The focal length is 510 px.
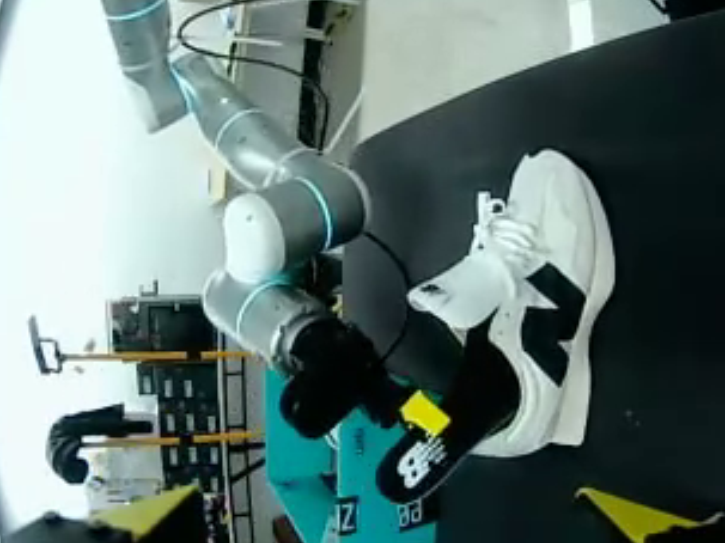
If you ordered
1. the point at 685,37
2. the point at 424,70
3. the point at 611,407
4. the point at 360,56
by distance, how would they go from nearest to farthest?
the point at 685,37 → the point at 611,407 → the point at 424,70 → the point at 360,56

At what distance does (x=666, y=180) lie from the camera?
362 millimetres

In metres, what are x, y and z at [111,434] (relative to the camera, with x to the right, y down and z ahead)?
(-1.453, 0.896, 2.526)

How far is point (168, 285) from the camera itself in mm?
3215

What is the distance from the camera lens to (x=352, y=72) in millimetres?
2993

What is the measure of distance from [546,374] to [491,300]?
3.23 inches

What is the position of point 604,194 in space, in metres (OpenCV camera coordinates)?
(0.221, -0.075, 0.425)

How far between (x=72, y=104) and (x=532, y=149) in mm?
3339

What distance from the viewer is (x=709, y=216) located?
32.3 cm

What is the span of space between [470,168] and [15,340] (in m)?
3.332

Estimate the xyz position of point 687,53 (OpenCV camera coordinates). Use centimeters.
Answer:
(26.8, -19.1, 33.1)

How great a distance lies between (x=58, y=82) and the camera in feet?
9.245

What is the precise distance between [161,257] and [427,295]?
10.199 feet

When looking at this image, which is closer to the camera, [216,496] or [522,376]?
[522,376]

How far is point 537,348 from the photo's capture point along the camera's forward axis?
1.336 ft

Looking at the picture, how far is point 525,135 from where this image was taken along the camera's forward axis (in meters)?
0.528

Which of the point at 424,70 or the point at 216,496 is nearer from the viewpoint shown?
the point at 424,70

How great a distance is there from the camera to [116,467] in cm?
305.8

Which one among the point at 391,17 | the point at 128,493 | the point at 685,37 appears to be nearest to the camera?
the point at 685,37

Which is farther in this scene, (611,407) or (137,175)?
(137,175)

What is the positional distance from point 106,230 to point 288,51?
182.4 centimetres

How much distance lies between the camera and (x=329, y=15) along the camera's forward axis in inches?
134.96

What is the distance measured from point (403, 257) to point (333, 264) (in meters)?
1.985
